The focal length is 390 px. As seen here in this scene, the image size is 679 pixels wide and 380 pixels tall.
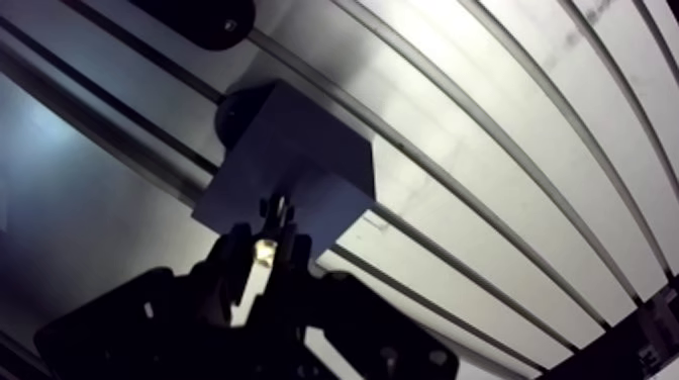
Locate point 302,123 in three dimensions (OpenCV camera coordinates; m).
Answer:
(-0.017, -0.041, 0.205)

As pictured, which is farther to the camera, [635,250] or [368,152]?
[635,250]

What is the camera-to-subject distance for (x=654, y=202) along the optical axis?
0.868 feet

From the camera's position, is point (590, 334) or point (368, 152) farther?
point (590, 334)

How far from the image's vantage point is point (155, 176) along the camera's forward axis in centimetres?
26.8

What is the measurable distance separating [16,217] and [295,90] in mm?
322

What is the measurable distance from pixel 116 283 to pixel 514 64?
390 mm

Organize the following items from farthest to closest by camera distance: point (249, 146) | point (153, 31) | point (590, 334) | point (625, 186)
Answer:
point (590, 334) > point (625, 186) > point (153, 31) > point (249, 146)

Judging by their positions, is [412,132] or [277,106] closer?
[277,106]

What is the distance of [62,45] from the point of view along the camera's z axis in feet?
0.715

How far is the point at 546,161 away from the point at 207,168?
25.0 centimetres

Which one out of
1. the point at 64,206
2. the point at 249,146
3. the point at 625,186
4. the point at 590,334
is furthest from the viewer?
the point at 590,334

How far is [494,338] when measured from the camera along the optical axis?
37.6cm

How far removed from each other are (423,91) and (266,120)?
107 mm

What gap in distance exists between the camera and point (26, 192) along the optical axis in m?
0.281

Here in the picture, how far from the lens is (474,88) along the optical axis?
0.229 meters

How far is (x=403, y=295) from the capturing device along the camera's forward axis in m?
0.333

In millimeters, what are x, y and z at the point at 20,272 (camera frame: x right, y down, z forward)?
(-377, 86, 345)

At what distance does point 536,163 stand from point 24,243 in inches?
19.36

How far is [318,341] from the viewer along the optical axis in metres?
0.361

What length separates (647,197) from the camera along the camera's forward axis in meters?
0.262

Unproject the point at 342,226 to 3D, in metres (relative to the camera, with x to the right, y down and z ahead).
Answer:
(0.004, 0.014, 0.205)

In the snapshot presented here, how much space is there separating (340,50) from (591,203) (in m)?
0.234
